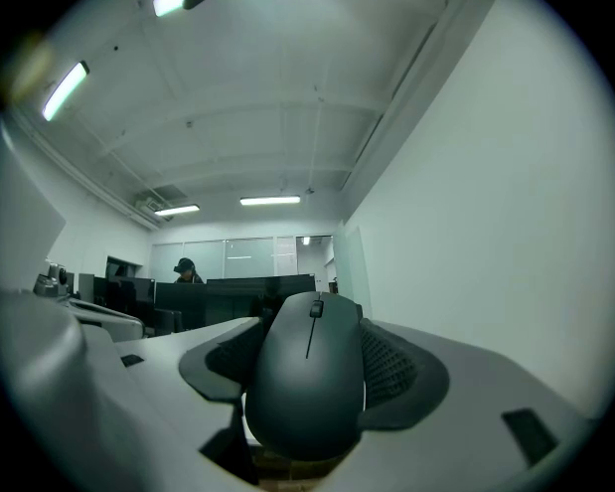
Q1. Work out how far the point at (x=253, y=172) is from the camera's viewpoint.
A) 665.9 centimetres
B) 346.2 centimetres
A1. B

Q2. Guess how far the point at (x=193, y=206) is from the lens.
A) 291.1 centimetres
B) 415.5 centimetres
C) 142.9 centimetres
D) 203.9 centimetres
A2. A

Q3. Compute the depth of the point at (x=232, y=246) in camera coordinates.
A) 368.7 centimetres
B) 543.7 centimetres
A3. A

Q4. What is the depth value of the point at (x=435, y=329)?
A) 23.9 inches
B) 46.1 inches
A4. B

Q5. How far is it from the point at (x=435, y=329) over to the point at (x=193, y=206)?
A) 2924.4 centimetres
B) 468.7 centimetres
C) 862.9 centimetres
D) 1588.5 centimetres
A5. B

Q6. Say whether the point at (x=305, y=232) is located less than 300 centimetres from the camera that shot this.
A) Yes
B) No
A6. B

